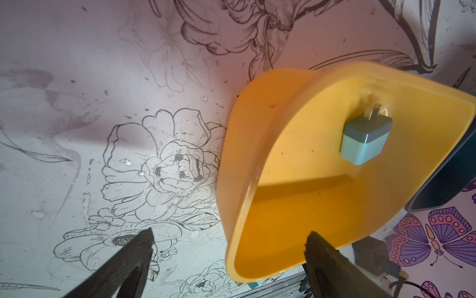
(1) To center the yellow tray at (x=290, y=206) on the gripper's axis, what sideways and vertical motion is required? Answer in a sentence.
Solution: It's 8 cm to the right and 7 cm down in the gripper's frame.
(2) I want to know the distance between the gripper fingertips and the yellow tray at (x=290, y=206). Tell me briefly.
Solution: My estimate: 14 cm.
